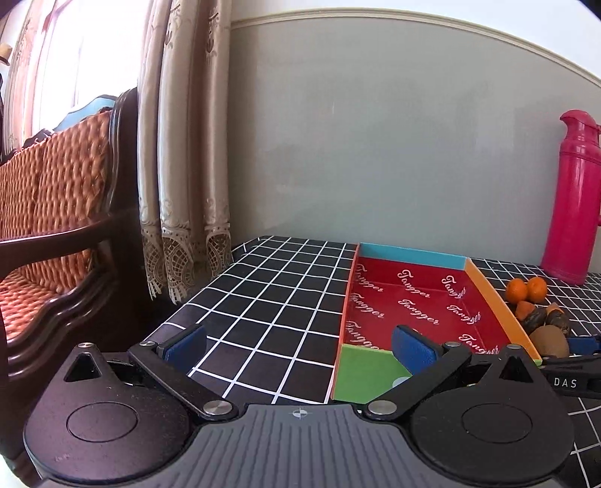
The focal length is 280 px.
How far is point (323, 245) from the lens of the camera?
1.867 feet

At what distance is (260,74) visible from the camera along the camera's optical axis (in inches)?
21.60

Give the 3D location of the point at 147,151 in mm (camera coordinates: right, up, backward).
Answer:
(-315, 223, -488)

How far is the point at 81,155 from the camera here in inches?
21.78

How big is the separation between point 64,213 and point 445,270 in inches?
35.93

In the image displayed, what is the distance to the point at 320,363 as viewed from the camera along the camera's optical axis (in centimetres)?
24.4

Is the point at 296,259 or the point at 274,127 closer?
the point at 296,259

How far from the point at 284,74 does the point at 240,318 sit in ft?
1.771

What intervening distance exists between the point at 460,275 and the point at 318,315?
0.225m

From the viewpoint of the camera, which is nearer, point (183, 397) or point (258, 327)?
point (183, 397)

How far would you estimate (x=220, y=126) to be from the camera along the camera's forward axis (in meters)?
0.541

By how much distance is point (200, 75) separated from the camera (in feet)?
1.604

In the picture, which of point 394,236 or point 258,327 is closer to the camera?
point 258,327

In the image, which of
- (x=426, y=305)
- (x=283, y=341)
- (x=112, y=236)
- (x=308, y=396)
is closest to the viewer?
(x=308, y=396)

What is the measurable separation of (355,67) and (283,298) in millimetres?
505

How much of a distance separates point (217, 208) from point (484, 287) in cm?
53.1

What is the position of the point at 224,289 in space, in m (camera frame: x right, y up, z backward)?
(-0.103, -0.041, -0.373)

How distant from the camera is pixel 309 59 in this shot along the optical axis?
1.680ft

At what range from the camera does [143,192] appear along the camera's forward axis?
0.513 meters

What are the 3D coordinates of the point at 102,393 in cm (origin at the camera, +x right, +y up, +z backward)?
(-5.2, -3.6, -5.4)

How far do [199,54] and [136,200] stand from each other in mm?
379

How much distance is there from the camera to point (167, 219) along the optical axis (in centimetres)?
52.8

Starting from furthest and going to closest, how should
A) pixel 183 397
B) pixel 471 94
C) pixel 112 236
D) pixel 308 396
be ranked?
pixel 112 236 > pixel 471 94 > pixel 308 396 > pixel 183 397
